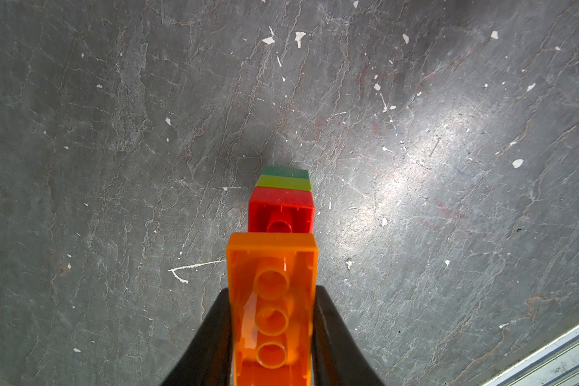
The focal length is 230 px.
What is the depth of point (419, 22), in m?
0.17
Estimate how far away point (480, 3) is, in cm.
16.0
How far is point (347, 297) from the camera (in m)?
0.23
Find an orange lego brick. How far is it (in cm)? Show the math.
Position in the image: (271, 262)
Edges: (231, 309), (313, 309)
Apparent size = 313 − 231 = 82 px
Actual size ≈ 2.9 cm
Depth = focal length × actual size ÷ apparent size = 230 × 2.9 ÷ 82 = 8.1 cm
